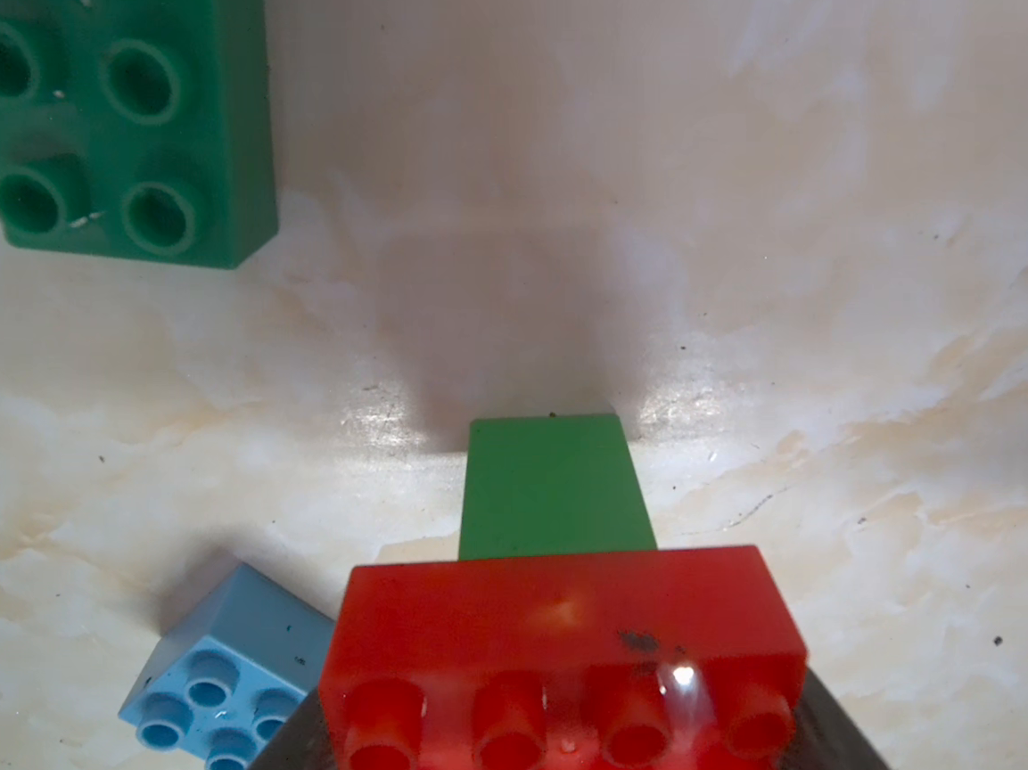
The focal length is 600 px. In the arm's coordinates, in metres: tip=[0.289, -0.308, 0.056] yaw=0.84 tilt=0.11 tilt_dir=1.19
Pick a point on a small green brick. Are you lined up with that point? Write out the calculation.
Small green brick: pixel (555, 487)
Going straight down, the gripper lands at: (529, 515)
Offset right in the image ≈ 0.003 m
Offset up in the image ≈ 0.024 m
Image right, in the arm's axes = (cos(yaw), sin(yaw)) = (cos(0.84), sin(0.84)) = (0.667, 0.745)
Image up, in the arm's axes = (-sin(yaw), cos(yaw)) = (-0.745, 0.667)
Move = offset right × image right + offset up × image up = 0.003 × (0.667, 0.745) + 0.024 × (-0.745, 0.667) = (-0.016, 0.018) m
Goal = tip + move = (0.289, -0.308) + (-0.016, 0.018) = (0.273, -0.290) m
Length of the move = √((-0.016)² + 0.018²) = 0.024 m
Lined up (within 0.02 m)? 0.024 ≥ 0.02, so no
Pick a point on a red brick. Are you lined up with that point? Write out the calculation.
Red brick: pixel (563, 624)
Going straight down, the gripper lands at: (529, 515)
Offset right in the image ≈ 0.000 m
Offset up in the image ≈ 0.032 m, ignoring height (the point only appears below the landing spot because of the viewpoint)
Image right, in the arm's axes = (cos(yaw), sin(yaw)) = (cos(0.84), sin(0.84)) = (0.667, 0.745)
Image up, in the arm's axes = (-sin(yaw), cos(yaw)) = (-0.745, 0.667)
Move = offset right × image right + offset up × image up = 0.000 × (0.667, 0.745) + 0.032 × (-0.745, 0.667) = (-0.024, 0.021) m
Goal = tip + move = (0.289, -0.308) + (-0.024, 0.021) = (0.265, -0.287) m
Length of the move = √((-0.024)² + 0.021²) = 0.032 m
Lined up (within 0.02 m)? 0.032 ≥ 0.02, so no
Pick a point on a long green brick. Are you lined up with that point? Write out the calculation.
Long green brick: pixel (106, 60)
Going straight down, the gripper lands at: (529, 515)
Offset right in the image ≈ -0.054 m
Offset up in the image ≈ 0.089 m
Image right, in the arm's axes = (cos(yaw), sin(yaw)) = (cos(0.84), sin(0.84)) = (0.667, 0.745)
Image up, in the arm's axes = (-sin(yaw), cos(yaw)) = (-0.745, 0.667)
Move = offset right × image right + offset up × image up = -0.054 × (0.667, 0.745) + 0.089 × (-0.745, 0.667) = (-0.102, 0.019) m
Goal = tip + move = (0.289, -0.308) + (-0.102, 0.019) = (0.187, -0.289) m
Length of the move = √((-0.102)² + 0.019²) = 0.104 m
Lined up (within 0.02 m)? 0.104 ≥ 0.02, so no
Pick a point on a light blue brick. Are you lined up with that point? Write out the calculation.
Light blue brick: pixel (223, 673)
Going straight down, the gripper lands at: (529, 515)
Offset right in the image ≈ -0.065 m
Offset up in the image ≈ -0.016 m
Image right, in the arm's axes = (cos(yaw), sin(yaw)) = (cos(0.84), sin(0.84)) = (0.667, 0.745)
Image up, in the arm's axes = (-sin(yaw), cos(yaw)) = (-0.745, 0.667)
Move = offset right × image right + offset up × image up = -0.065 × (0.667, 0.745) + (-0.016) × (-0.745, 0.667) = (-0.031, -0.059) m
Goal = tip + move = (0.289, -0.308) + (-0.031, -0.059) = (0.258, -0.367) m
Length of the move = √((-0.031)² + (-0.059)²) = 0.067 m
Lined up (within 0.02 m)? 0.067 ≥ 0.02, so no
